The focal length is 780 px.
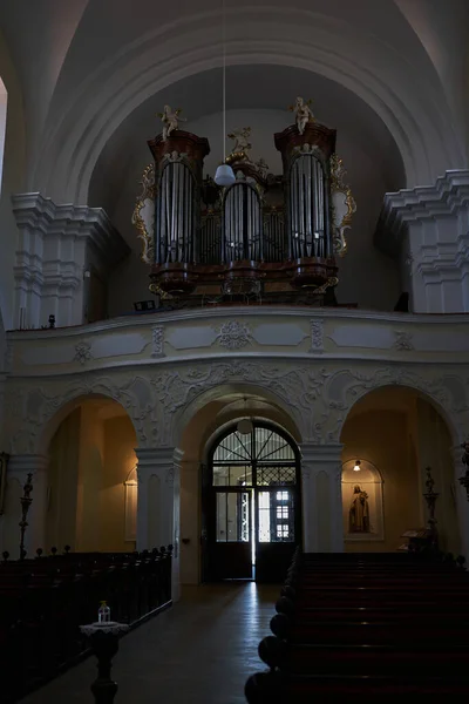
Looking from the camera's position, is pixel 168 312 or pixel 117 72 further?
pixel 117 72

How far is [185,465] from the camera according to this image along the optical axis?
16.9 m

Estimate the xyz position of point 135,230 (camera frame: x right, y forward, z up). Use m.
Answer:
(-2.50, 19.75, 3.07)

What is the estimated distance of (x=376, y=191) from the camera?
19.7m

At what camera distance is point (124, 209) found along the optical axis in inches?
787

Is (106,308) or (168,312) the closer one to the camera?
(168,312)

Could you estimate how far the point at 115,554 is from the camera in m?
13.1

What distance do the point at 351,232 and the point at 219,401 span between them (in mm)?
5912

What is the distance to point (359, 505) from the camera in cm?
1806

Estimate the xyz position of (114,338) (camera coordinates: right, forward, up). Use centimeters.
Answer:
(-226, 1469, 25)

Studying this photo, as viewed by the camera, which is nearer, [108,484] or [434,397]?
[434,397]

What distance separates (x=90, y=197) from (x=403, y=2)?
8.14 metres

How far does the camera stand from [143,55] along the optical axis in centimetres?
1828

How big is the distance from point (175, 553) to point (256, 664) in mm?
6080

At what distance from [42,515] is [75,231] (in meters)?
6.32

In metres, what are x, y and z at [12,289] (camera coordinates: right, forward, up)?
(-4.69, 16.48, 1.32)

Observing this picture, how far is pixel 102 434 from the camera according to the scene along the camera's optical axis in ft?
60.9

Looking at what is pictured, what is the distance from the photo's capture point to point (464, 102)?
1695cm

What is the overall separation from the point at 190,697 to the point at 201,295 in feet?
35.0

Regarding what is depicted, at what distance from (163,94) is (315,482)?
10.4 metres

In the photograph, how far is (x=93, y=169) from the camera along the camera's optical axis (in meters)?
18.2
